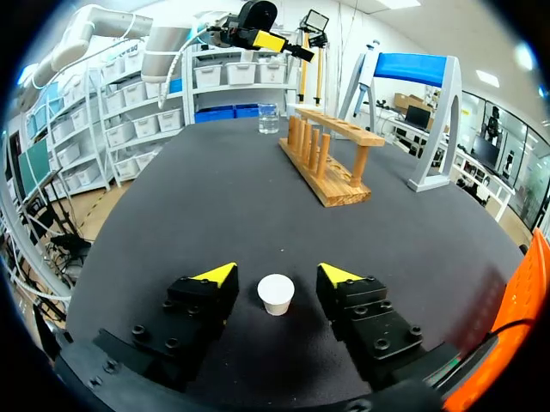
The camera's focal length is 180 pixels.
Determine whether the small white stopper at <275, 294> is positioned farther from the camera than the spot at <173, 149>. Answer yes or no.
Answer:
No
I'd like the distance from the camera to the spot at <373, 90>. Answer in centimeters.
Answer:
40.8 centimeters
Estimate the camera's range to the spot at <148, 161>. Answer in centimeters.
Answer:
164.7 centimeters
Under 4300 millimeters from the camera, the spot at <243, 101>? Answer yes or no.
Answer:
Yes
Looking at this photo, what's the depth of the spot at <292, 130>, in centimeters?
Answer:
33.0 centimeters
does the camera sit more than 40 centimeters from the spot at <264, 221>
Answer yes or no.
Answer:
No
